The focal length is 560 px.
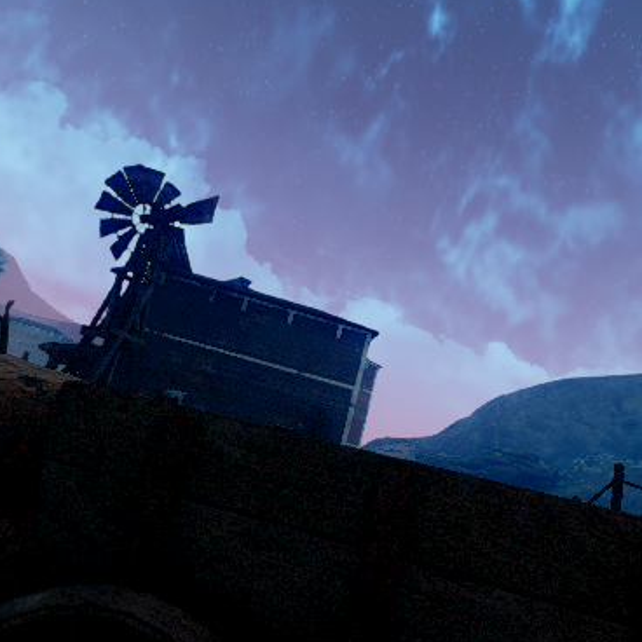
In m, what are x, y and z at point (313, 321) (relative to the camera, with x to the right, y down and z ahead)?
(-0.27, 0.02, 19.64)

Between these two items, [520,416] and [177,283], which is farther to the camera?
[520,416]

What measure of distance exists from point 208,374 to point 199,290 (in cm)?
294

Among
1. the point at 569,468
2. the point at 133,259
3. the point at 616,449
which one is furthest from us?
the point at 616,449

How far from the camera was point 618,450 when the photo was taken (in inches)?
2434

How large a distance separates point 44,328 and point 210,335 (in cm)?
5575

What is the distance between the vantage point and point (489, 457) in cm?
5437

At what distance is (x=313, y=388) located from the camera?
1903 cm

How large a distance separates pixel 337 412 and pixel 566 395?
6322 cm

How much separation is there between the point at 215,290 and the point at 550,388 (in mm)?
66995

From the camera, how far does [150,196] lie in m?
15.0

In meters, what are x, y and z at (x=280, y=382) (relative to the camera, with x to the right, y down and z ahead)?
(-1.38, 2.09, 18.93)

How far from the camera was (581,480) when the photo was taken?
5380 centimetres

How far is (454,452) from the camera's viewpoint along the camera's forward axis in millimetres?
67325

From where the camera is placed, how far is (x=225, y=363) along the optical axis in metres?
18.8

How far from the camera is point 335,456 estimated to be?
155cm

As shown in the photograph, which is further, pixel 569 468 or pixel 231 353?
pixel 569 468

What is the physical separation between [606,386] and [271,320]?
67907 mm

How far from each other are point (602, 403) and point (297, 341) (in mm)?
64925

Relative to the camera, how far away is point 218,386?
1862cm

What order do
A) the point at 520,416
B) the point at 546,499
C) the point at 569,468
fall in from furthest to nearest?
the point at 520,416 > the point at 569,468 > the point at 546,499

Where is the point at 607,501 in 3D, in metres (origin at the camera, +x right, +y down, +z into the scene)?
(24.76, 15.56, 47.75)

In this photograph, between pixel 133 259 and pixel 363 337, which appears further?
pixel 363 337
